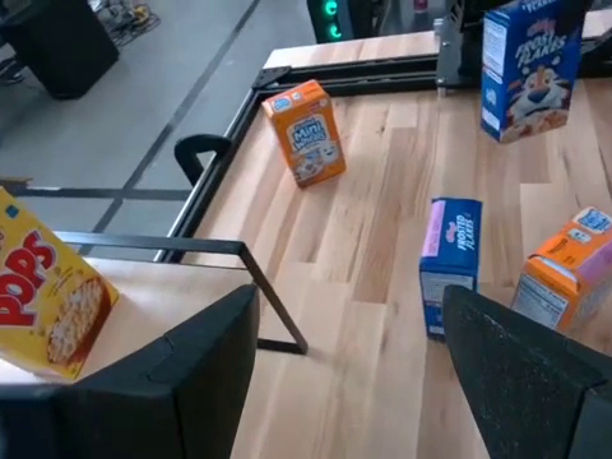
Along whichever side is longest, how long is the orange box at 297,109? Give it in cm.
12.9 centimetres

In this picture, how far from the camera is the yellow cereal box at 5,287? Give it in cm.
24.4 centimetres

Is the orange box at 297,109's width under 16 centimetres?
Yes

